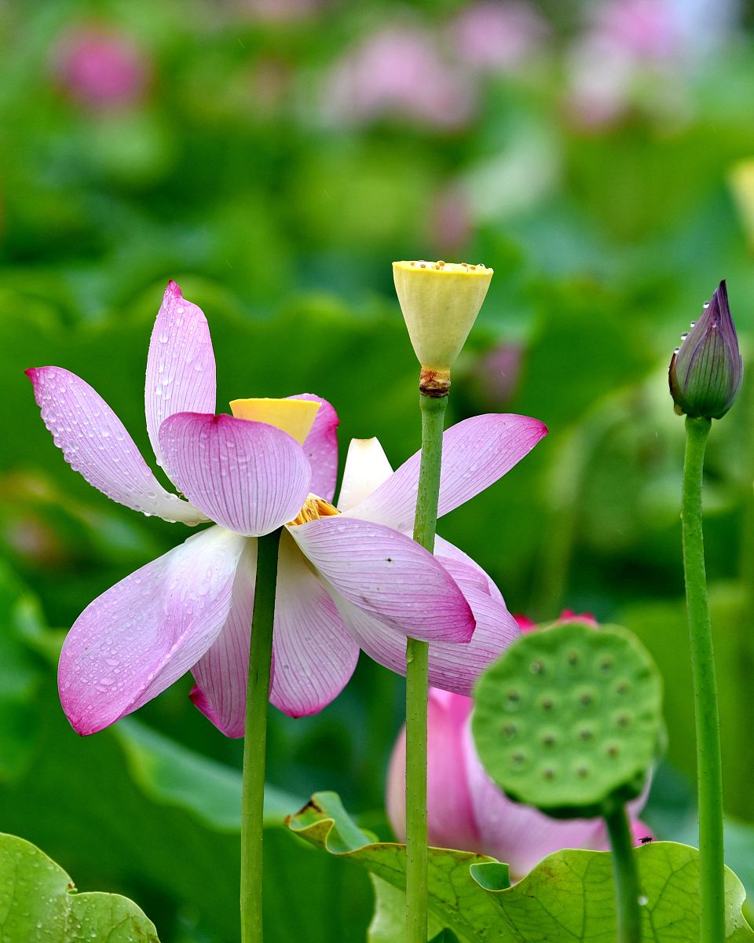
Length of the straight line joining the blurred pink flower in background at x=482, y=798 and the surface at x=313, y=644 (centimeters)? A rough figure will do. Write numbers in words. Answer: seventeen centimetres
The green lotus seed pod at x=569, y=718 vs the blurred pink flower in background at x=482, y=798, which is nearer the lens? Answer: the green lotus seed pod
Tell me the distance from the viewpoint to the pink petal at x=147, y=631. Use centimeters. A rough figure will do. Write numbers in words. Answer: eighty-one centimetres
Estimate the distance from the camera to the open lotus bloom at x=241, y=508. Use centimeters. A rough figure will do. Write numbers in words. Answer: eighty centimetres
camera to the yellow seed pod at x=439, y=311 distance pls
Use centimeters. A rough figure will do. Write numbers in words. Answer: seventy-six centimetres
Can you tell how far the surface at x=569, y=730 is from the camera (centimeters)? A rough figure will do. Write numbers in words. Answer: seventy-one centimetres
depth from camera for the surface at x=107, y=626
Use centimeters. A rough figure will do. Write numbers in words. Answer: eighty-two centimetres
